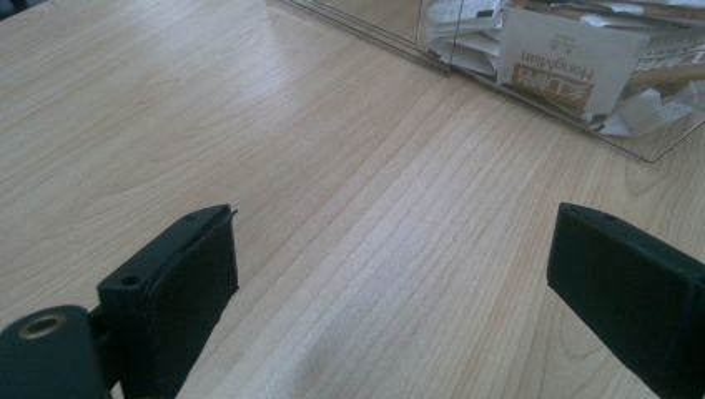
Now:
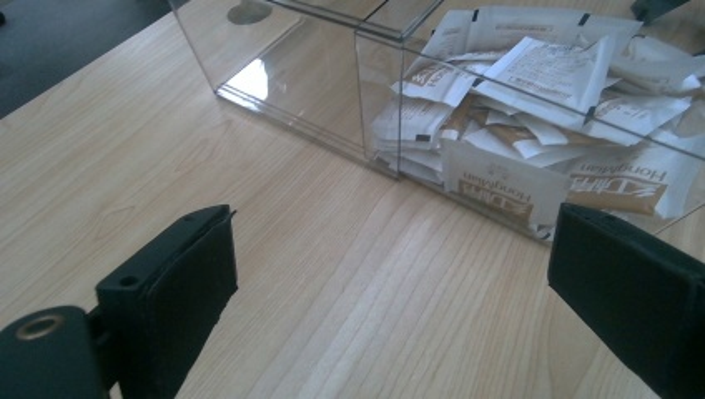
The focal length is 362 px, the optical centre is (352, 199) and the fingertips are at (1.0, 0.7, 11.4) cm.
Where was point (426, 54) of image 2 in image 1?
out of view
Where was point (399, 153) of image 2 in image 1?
[455, 40]
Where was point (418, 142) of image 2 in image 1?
[478, 19]
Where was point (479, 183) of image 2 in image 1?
[538, 64]
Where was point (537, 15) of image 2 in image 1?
out of view
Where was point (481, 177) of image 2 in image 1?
[541, 55]
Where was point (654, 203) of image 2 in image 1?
out of view
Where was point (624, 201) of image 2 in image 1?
[697, 70]
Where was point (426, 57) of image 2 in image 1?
out of view
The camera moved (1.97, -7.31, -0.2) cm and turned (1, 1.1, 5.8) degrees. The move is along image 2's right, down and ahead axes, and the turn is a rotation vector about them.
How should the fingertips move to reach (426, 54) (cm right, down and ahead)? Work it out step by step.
In image 1: out of view, so can't triangulate
Estimated depth ≈ 23.5 cm
Right of the camera = (x - centre x) * depth / focal length = (426 - 352) * 23.5 / 362 = 4.8 cm
Down from the camera = (y - centre y) * depth / focal length = (54 - 199) * 23.5 / 362 = -9.4 cm
From the fingertips = (right, down, depth) - fingertips = (4.8, -9.4, 23.5) - (1.0, 0.7, 11.4) = (3.8, -10.1, 12.1) cm
Between the fingers? no
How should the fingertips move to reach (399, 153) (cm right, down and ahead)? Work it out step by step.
In image 1: (455, 40)
Lens distortion: small
With the camera's turn undone = (455, 40) rotated by (-1, -1.1, -5.8) degrees = (431, 39)
Shift in y = 39 - 153 = -114 px
Pixels from centre = 39 - 199 = -160 px
Depth = (focal length * move down - pixels from centre * move ahead) / shift = (362 * (-7.31) - (-160) * (-0.2)) / (-114) = (-2646.22 - 32) / (-114) = -2678.22 / (-114) = 23.5 cm
Right of the camera = (x - centre x) * depth / focal length = (399 - 352) * 23.5 / 362 = 3.1 cm
Down from the camera = (y - centre y) * depth / focal length = (153 - 199) * 23.5 / 362 = -3.0 cm
From the fingertips = (right, down, depth) - fingertips = (3.1, -3.0, 23.5) - (1.0, 0.7, 11.4) = (2.1, -3.7, 12.1) cm
Between the fingers? no
